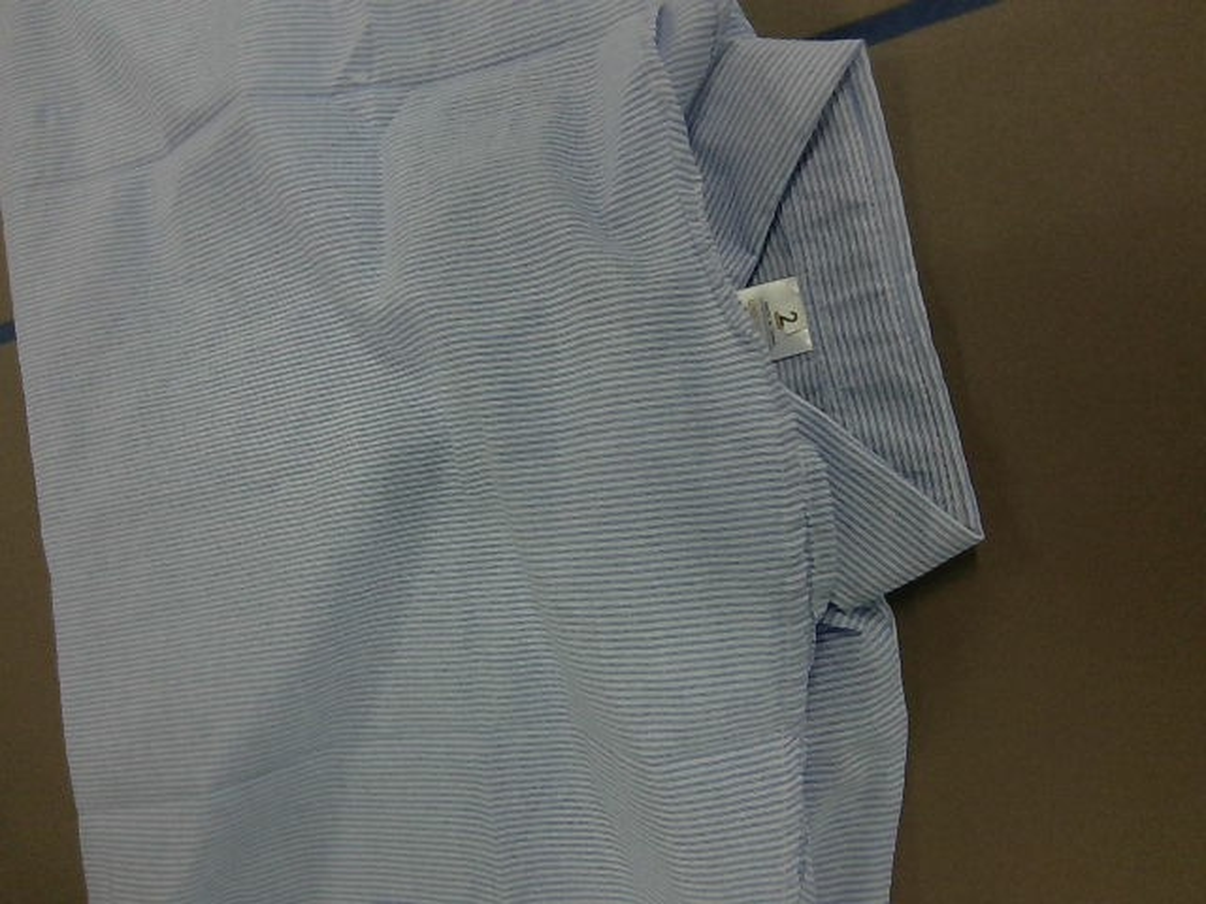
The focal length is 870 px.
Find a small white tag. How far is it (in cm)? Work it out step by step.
Location: (773, 302)
Opposite edges: (766, 282), (787, 357)
Span in the image = √((787 − 766)² + (357 − 282)²) = 78 px
True span ≈ 2.7 cm
Depth = focal length × true span / span in the image = 870 × 2.7 / 78 = 30.1 cm
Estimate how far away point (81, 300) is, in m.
0.394
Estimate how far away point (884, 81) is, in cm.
28.7
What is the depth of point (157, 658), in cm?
35.5
